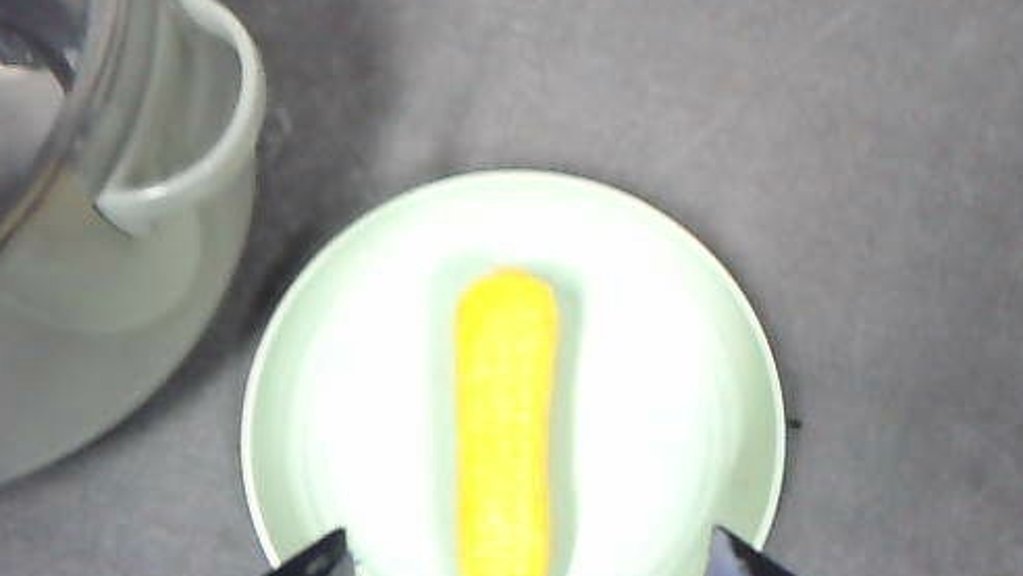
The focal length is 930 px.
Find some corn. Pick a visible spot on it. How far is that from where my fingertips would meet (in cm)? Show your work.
Where the fingertips would meet: pixel (531, 552), depth: about 13.4 cm
Corn: pixel (506, 448), depth: about 33.0 cm
Forward = object depth - fingertip depth = 33.0 - 13.4 = 19.6 cm
Right of the fingertips: about -0.9 cm
Down from the fingertips: about 0.1 cm
Distance = sqrt(forward^2 + right^2 + down^2) = sqrt(19.6^2 + (-0.9)^2 + 0.1^2) = 19.6 cm
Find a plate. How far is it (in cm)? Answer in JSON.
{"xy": [685, 335], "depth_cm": 37.1}
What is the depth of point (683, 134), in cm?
40.5
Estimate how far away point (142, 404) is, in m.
0.380
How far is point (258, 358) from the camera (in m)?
0.355
